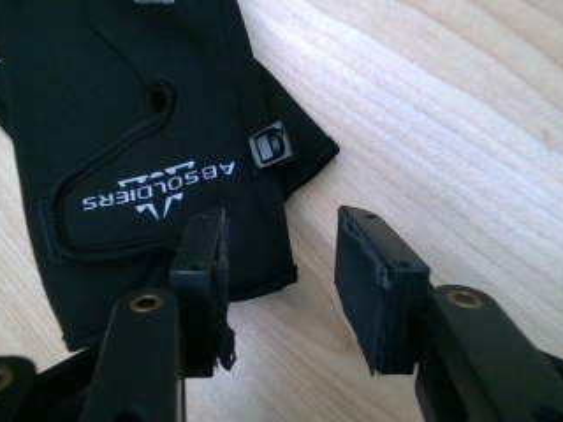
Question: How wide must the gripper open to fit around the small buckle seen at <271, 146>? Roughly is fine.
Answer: roughly 12 millimetres

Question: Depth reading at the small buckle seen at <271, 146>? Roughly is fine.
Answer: I'd estimate 123 millimetres.

